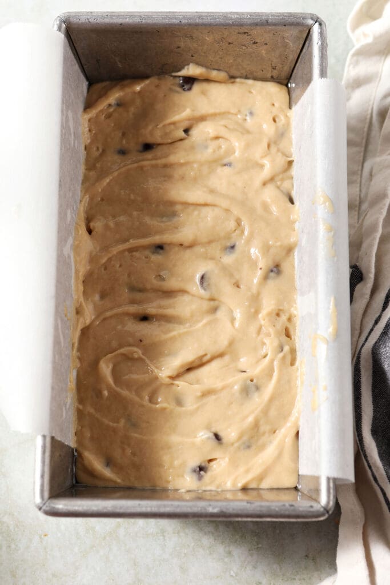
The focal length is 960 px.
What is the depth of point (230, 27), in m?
0.443
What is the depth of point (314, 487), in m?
0.414
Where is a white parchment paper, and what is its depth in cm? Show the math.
Pixel: (322, 284)
Edge pixels: (322, 79), (331, 477)
Apparent span = √((331 - 322)² + (477 - 79)²) = 398 px
Actual span ≈ 17.5 cm
Distance = focal length × actual span / apparent span = 960 × 17.5 / 398 = 42.2 cm
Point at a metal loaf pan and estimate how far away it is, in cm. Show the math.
Pixel: (147, 57)
Edge pixels: (161, 514), (182, 16)
Apparent span = √((182 - 161)² + (514 - 16)²) = 498 px
Actual span ≈ 22.8 cm
Distance = focal length × actual span / apparent span = 960 × 22.8 / 498 = 44.0 cm
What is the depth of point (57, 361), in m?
0.422
